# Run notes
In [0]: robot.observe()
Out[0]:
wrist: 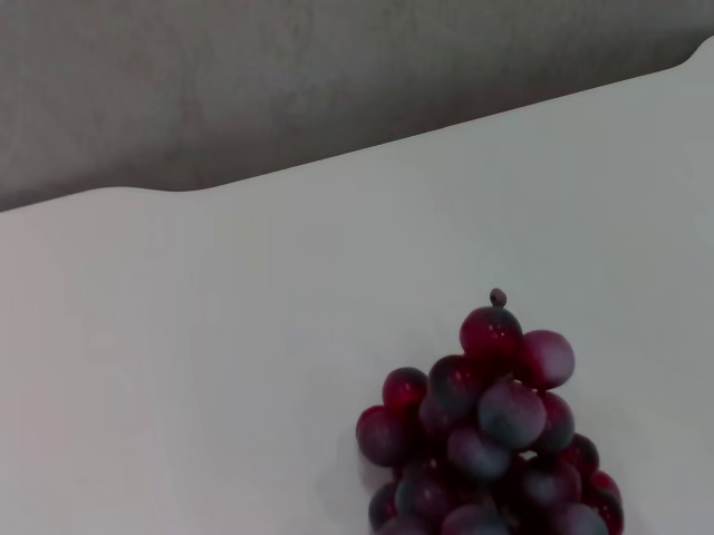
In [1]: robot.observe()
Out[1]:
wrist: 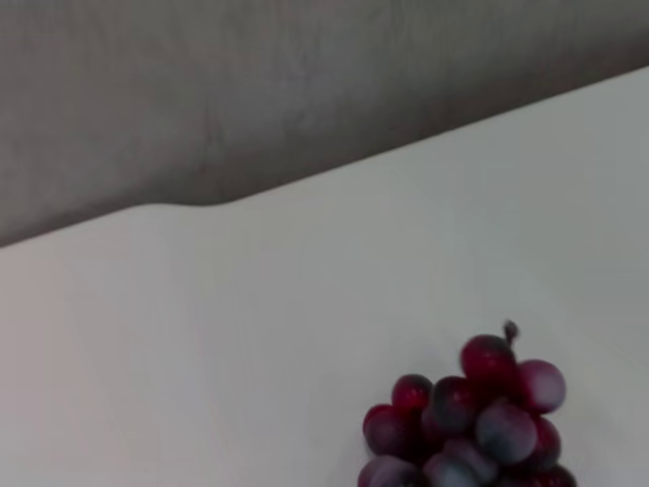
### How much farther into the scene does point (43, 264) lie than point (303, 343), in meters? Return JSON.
{"answer_m": 0.047}

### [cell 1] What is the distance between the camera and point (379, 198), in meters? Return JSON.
{"answer_m": 0.357}

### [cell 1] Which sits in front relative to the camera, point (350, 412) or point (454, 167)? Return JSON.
{"answer": "point (350, 412)"}

